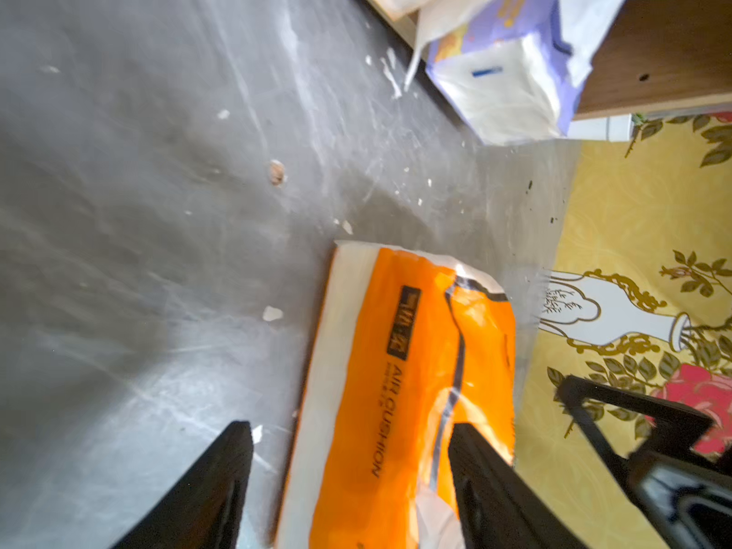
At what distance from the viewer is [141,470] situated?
0.106 meters

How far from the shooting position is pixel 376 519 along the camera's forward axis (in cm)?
11.9

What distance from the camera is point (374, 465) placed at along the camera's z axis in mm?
122

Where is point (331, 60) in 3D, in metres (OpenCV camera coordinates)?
(-0.017, -0.095, 0.141)

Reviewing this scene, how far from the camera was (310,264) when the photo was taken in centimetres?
15.2

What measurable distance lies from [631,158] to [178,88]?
2.872 feet

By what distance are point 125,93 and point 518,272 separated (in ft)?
1.535

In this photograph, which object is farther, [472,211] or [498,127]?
[472,211]

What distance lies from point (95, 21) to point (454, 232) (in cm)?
24.8

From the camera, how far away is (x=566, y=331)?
0.661m

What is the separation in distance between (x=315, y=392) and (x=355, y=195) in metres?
0.098

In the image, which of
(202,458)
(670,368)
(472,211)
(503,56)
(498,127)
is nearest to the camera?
(202,458)

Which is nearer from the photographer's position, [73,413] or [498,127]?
[73,413]

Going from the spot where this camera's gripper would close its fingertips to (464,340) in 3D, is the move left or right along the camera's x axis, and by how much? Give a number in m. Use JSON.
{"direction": "right", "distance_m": 0.045}

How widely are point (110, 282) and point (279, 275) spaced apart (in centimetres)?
6.3

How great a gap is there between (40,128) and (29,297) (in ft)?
0.138

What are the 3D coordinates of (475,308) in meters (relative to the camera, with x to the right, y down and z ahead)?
(0.045, 0.013, 0.132)

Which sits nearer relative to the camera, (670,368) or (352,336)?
(352,336)

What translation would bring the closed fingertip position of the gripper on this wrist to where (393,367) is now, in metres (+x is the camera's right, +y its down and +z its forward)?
(0.017, -0.013, 0.029)

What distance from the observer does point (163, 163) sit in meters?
0.095

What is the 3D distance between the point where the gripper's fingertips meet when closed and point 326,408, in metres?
0.048

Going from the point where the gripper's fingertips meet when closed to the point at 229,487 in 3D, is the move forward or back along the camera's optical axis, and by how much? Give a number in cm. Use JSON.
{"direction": "back", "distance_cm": 1.7}

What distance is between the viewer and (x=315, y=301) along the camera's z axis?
158 mm

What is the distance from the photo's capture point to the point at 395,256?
13.4cm

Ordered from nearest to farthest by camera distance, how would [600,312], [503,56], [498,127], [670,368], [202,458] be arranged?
1. [202,458]
2. [503,56]
3. [498,127]
4. [670,368]
5. [600,312]

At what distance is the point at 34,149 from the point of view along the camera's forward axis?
7.3 cm

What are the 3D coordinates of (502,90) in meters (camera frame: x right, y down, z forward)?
(0.069, -0.089, 0.160)
